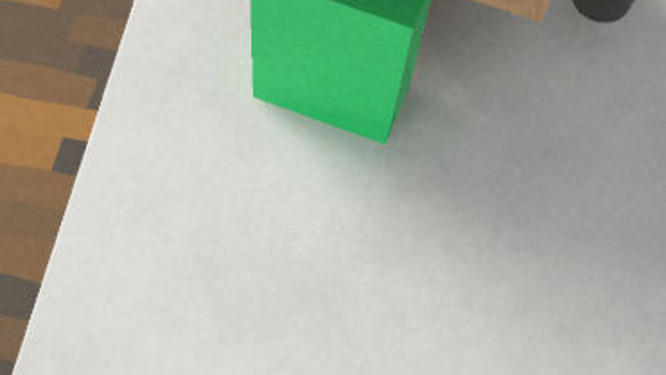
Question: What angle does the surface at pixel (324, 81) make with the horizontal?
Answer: 90°

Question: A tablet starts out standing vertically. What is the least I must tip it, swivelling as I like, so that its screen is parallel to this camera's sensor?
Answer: 65°

